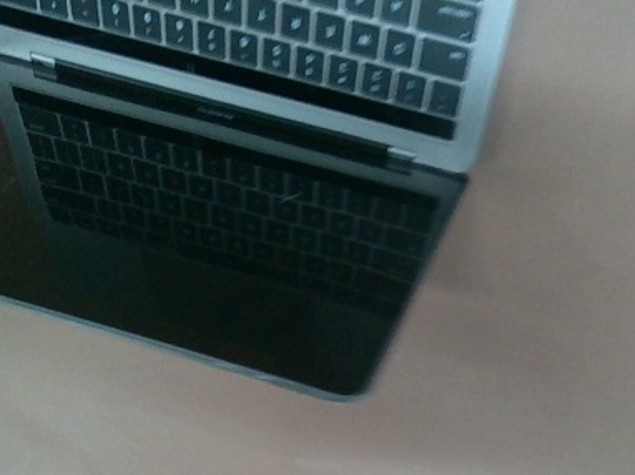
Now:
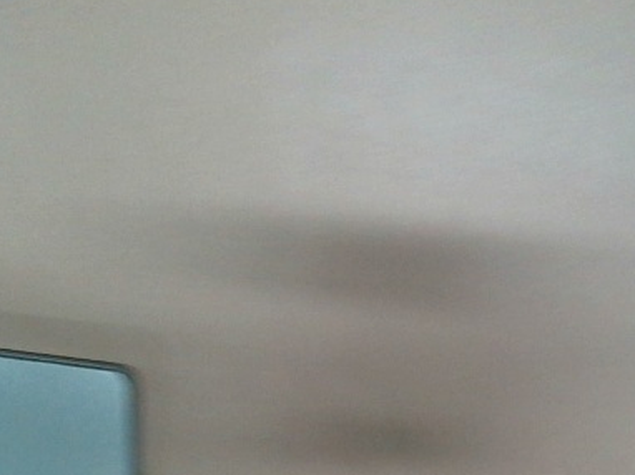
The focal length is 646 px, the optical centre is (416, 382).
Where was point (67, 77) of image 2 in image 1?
out of view
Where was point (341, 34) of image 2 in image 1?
out of view
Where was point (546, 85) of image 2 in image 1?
out of view
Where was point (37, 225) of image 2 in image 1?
out of view
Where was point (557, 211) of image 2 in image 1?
out of view
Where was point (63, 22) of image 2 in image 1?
out of view
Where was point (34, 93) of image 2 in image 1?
out of view
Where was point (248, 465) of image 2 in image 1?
out of view
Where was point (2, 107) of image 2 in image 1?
out of view
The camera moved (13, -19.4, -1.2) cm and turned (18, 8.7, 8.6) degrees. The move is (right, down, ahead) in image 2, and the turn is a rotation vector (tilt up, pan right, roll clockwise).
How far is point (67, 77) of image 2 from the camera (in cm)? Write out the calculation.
Match in image 1: out of view, so can't triangulate
Depth ~ 29.5 cm
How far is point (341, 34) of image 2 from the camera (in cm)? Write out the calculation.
Match in image 1: out of view, so can't triangulate
Depth ~ 28.8 cm
